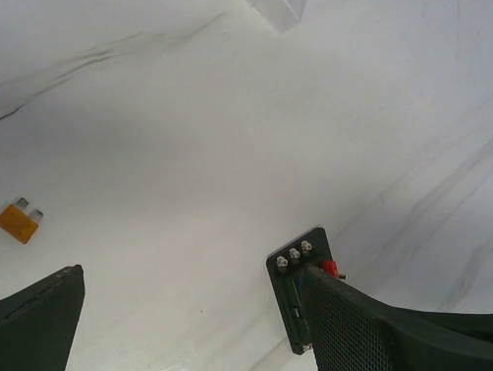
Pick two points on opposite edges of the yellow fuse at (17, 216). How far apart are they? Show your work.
Real size ≈ 1.8 cm
Edge pixels: (6, 208), (35, 230)
Apparent size = √((35 − 6)² + (230 − 208)²) = 36 px
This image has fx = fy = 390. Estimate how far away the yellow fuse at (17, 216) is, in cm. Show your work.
Distance = focal length × real size ÷ apparent size = 390 × 1.8 ÷ 36 = 19.5 cm
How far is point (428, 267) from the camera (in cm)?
43.3
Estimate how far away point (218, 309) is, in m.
0.269
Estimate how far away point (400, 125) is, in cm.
40.4
